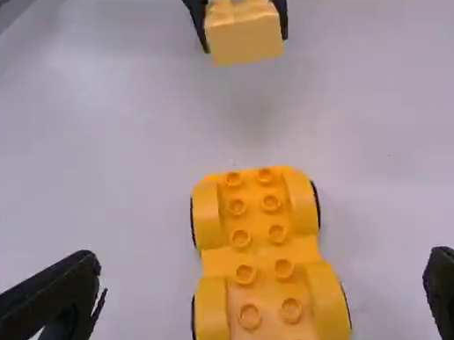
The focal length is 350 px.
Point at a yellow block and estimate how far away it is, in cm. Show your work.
Pixel: (244, 34)
Edges: (206, 35), (279, 20)
Size in the image = sqrt((279 - 206)^2 + (35 - 20)^2) = 75 px
Real size ≈ 3.2 cm
Depth = focal length * real size / size in the image = 350 * 3.2 / 75 = 14.9 cm
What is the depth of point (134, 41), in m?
0.30
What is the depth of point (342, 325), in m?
0.13
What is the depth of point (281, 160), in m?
0.21
